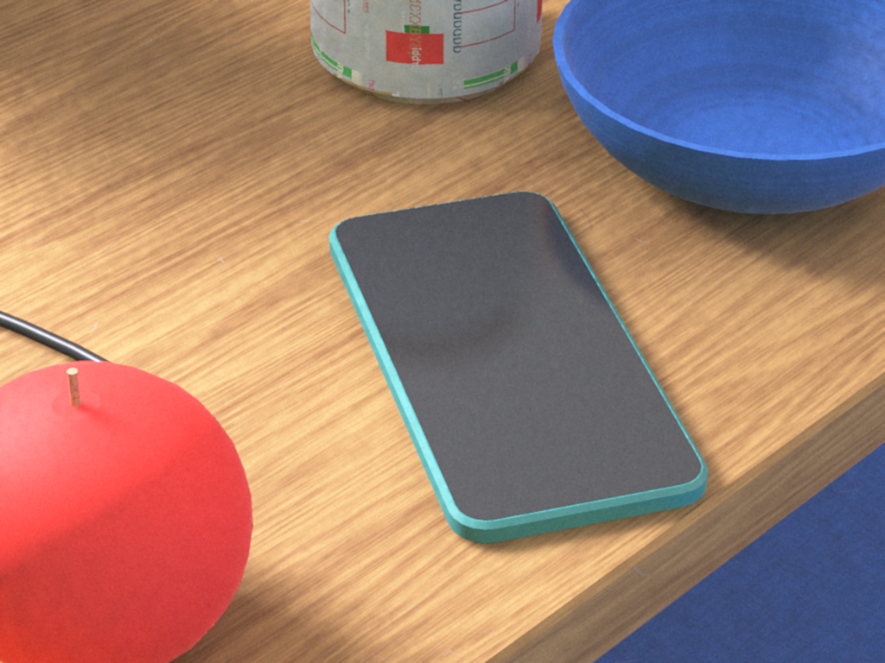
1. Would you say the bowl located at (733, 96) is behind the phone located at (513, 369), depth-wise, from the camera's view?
yes
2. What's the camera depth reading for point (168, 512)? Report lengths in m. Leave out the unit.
0.565
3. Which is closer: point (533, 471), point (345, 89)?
point (533, 471)
